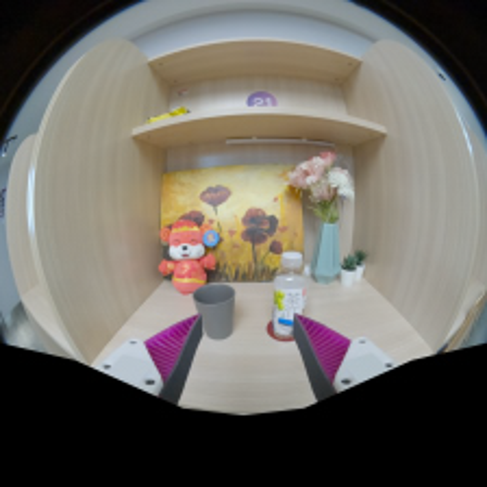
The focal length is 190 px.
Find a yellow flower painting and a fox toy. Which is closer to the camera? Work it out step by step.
Yellow flower painting: at (255, 211), depth ≈ 62.4 cm
Fox toy: at (185, 240), depth ≈ 54.6 cm
Compare the depths: 54.6 < 62.4
Answer: fox toy
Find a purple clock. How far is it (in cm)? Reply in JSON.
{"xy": [259, 98], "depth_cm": 58.1}
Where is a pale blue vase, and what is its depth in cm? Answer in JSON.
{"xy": [325, 264], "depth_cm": 56.7}
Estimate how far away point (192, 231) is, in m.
0.563
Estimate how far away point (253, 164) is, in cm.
65.3
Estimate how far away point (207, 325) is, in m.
0.354
